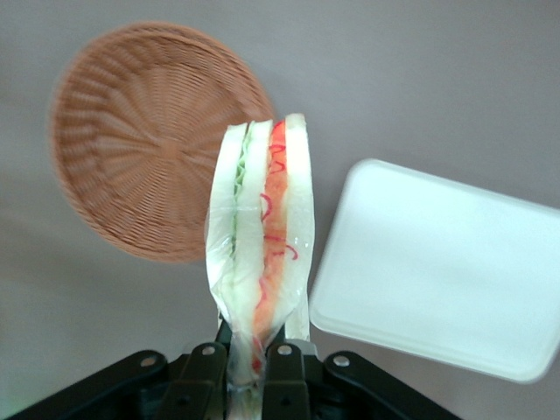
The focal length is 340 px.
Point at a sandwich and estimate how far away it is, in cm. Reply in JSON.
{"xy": [261, 241], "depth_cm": 14.8}
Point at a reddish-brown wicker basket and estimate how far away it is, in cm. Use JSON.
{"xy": [144, 141], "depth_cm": 45.9}
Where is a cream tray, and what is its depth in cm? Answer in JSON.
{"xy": [442, 268], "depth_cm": 49.5}
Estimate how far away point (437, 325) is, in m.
0.516
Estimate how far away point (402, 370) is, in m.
0.538
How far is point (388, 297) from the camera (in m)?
0.509
